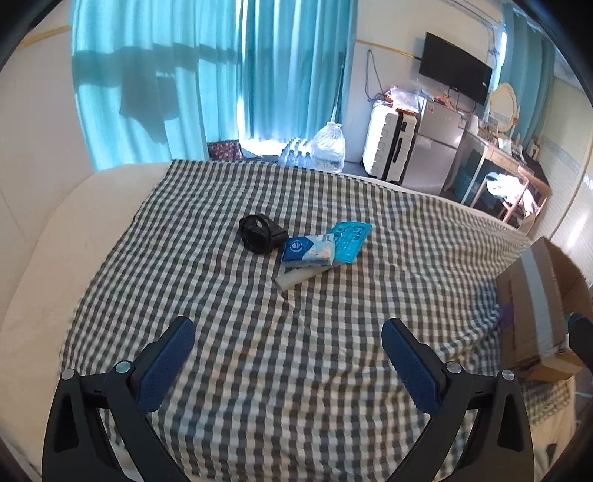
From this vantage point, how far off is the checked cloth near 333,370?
24.7 centimeters
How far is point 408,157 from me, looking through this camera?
147.5 centimeters
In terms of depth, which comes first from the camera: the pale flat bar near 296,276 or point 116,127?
the pale flat bar near 296,276
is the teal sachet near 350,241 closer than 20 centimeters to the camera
no
